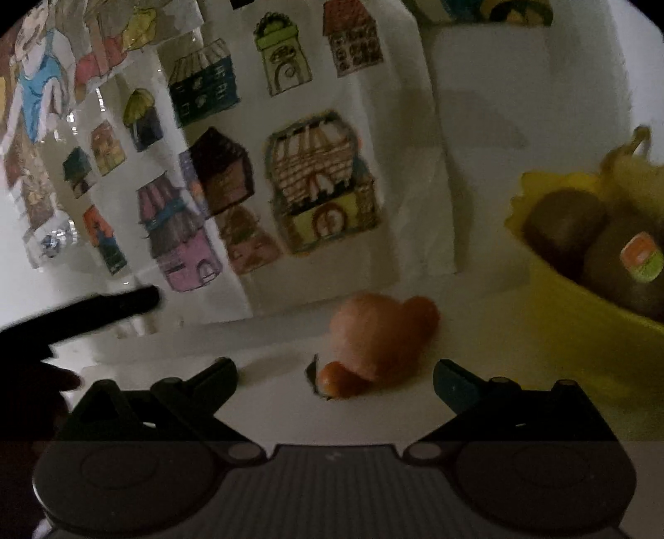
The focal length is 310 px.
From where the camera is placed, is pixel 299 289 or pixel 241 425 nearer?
pixel 241 425

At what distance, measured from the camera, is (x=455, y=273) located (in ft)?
0.862

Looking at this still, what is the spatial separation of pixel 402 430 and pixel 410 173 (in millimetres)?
184

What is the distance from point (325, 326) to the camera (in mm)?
286

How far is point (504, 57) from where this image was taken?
15.7cm

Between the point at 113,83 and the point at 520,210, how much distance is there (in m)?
0.343

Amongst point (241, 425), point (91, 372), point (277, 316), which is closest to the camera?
point (241, 425)

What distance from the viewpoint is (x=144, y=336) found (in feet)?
1.074

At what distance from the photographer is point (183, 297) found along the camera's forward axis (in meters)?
0.284

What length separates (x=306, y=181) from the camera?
0.727 ft

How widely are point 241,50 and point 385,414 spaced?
0.284m

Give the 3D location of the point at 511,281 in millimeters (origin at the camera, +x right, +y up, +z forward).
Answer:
(166, 7, 254)

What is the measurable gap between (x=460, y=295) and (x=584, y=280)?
152 mm

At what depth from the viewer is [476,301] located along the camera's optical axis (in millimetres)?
255

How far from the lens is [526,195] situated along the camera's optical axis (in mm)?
190

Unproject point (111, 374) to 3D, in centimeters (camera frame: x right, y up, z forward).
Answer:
(-31.2, -12.0, 33.3)

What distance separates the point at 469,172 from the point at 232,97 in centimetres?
19.2

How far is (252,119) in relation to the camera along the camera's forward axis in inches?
7.77

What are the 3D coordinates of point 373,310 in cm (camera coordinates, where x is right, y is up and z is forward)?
(2.6, -1.4, 20.1)

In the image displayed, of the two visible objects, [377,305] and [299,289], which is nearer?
[377,305]

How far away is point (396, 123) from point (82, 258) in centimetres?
36.7

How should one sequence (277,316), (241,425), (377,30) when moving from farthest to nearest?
1. (277,316)
2. (241,425)
3. (377,30)

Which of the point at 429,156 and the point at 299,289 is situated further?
the point at 299,289
